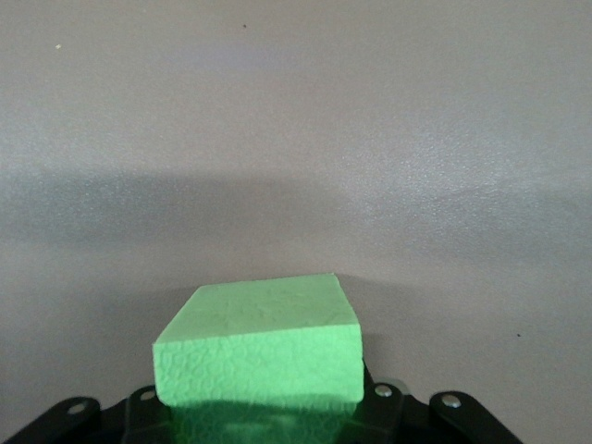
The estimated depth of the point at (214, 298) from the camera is 14.2 cm.
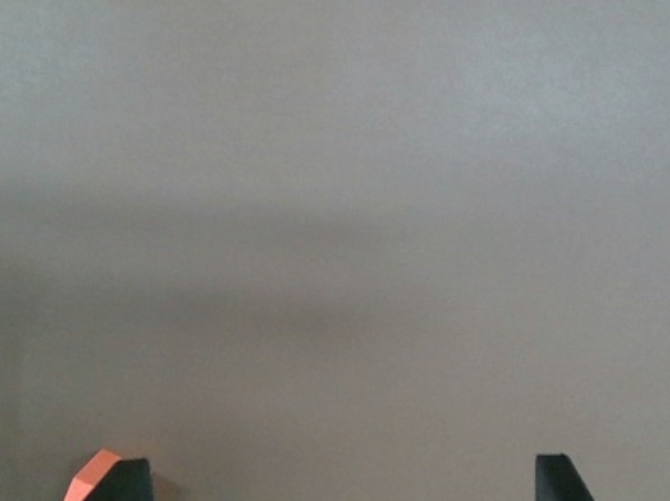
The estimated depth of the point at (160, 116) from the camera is 65.6 cm.
